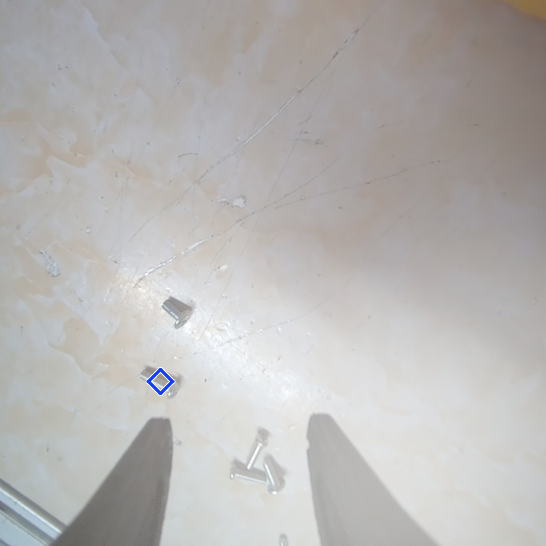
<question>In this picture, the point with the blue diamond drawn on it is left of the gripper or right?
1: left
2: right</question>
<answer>1</answer>
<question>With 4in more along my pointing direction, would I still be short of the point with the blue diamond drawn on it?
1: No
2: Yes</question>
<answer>1</answer>
